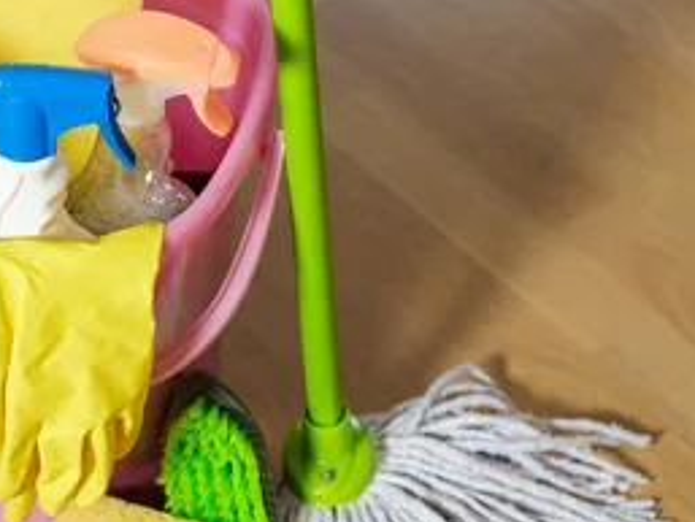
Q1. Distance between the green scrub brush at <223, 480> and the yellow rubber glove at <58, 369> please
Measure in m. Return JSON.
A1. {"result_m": 0.2}

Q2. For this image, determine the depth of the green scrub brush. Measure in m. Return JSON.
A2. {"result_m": 1.8}

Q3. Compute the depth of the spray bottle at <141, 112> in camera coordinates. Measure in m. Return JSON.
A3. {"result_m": 1.7}

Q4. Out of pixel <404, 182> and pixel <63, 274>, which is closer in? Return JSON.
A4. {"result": "pixel <63, 274>"}

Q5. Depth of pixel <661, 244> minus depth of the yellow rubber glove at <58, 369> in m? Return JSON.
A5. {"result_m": 0.4}

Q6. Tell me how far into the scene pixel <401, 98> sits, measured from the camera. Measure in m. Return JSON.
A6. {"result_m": 2.1}

